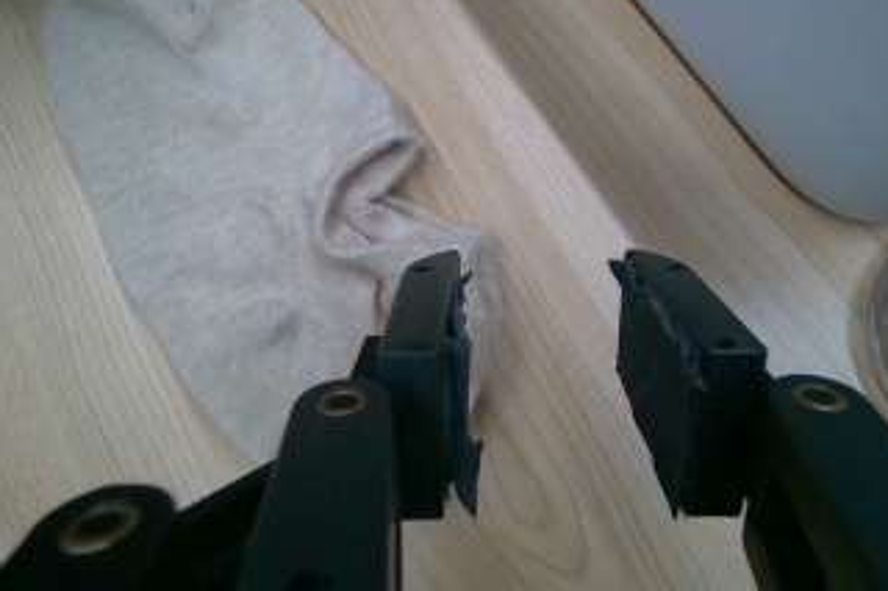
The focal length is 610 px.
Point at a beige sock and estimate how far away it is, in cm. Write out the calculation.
Position in the image: (242, 142)
Opposite edges: (116, 271), (392, 94)
Apparent size = √((392 - 116)² + (271 - 94)²) = 328 px
Physical size ≈ 9.0 cm
Distance from the camera = focal length × physical size / apparent size = 610 × 9.0 / 328 = 16.7 cm
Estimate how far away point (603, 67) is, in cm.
17.9
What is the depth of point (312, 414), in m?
0.067
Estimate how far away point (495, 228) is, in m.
0.166
